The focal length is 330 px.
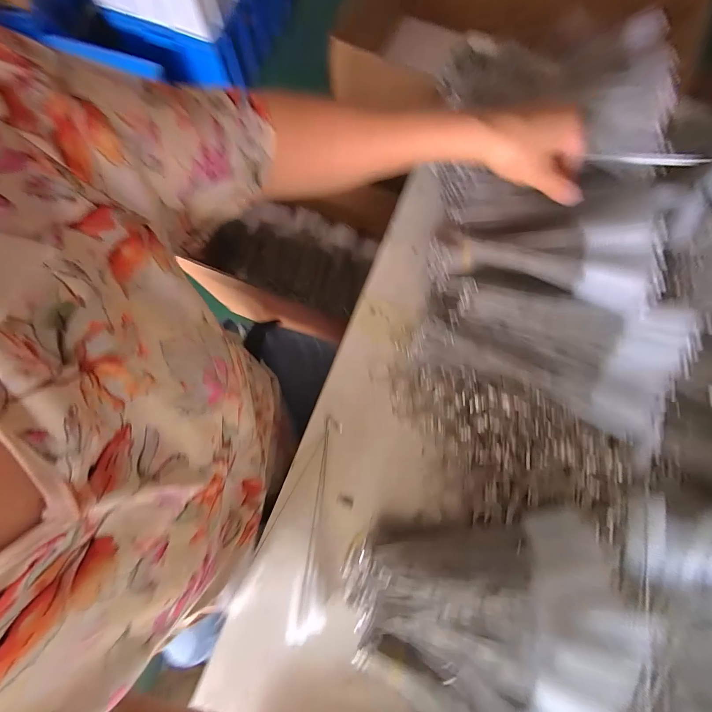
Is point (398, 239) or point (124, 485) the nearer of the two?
point (124, 485)

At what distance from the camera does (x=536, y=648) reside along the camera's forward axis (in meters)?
0.253

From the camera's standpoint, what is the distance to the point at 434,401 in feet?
1.165

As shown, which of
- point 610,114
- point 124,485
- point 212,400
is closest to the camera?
point 124,485

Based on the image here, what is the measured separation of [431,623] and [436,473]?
0.126m

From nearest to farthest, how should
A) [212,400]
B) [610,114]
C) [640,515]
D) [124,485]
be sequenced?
1. [124,485]
2. [212,400]
3. [640,515]
4. [610,114]

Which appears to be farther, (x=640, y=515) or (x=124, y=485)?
(x=640, y=515)

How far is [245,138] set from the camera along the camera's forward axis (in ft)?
0.894

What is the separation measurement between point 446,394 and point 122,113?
13.14 inches

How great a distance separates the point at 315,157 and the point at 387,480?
1.072ft

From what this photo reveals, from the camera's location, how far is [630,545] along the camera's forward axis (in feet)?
0.937

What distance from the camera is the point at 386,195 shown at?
2.390 feet

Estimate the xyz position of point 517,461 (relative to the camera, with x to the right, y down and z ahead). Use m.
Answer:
(0.159, 0.103, 0.324)

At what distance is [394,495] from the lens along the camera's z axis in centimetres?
34.8

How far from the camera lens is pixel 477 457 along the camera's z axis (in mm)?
335

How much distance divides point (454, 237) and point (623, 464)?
10.63 inches

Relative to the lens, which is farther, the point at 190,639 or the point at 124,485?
the point at 190,639

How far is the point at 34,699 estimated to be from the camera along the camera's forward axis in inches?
5.71

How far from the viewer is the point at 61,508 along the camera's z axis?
0.147 meters

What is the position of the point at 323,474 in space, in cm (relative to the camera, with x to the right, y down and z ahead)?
(-3.5, 12.8, 35.7)

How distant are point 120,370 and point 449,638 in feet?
1.066

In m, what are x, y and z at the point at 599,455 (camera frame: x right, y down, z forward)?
(0.224, 0.091, 0.304)

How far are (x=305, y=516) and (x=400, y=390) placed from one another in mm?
163
